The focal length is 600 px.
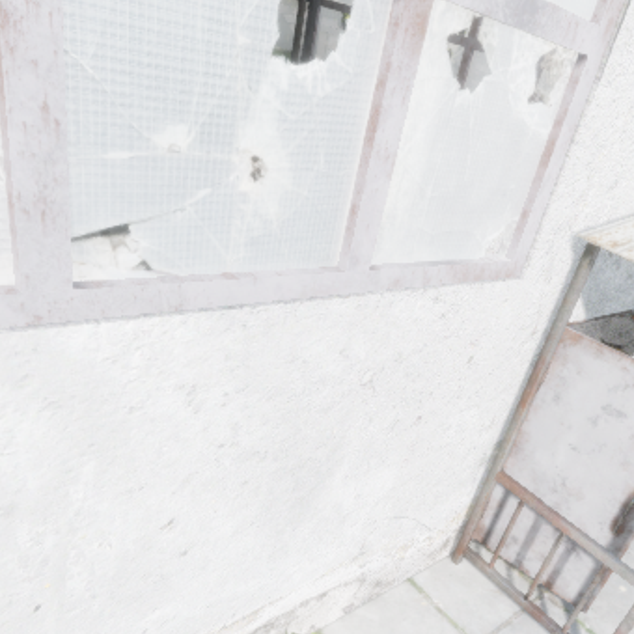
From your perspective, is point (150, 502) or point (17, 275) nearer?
point (17, 275)

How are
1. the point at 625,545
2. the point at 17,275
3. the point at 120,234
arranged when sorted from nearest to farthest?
1. the point at 17,275
2. the point at 625,545
3. the point at 120,234

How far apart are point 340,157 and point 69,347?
10.8m

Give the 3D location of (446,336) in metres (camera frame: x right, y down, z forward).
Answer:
(0.75, 0.13, 3.40)

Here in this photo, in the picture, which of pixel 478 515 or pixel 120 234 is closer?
pixel 478 515

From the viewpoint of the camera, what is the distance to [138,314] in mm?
2219

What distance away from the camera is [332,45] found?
23890mm

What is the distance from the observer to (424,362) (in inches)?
133

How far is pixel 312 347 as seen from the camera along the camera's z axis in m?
2.77

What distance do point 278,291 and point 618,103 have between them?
229cm

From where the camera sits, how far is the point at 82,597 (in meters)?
2.57

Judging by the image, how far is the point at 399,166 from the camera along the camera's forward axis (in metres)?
11.1

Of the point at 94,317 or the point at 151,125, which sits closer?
the point at 94,317

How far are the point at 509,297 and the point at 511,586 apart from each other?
2523mm

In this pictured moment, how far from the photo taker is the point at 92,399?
7.23 ft

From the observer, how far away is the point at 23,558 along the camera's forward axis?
7.56 feet

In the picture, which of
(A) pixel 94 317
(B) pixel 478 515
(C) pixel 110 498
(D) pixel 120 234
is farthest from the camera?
(D) pixel 120 234

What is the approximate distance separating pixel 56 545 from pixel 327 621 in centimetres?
248

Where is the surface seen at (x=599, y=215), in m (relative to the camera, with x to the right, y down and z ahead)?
(1.84, -0.64, 3.86)

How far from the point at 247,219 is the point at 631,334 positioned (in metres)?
6.55

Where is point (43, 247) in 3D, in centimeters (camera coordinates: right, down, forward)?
(-79, -18, 195)

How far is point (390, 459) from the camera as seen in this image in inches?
143

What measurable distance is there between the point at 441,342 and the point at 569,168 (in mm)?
1199
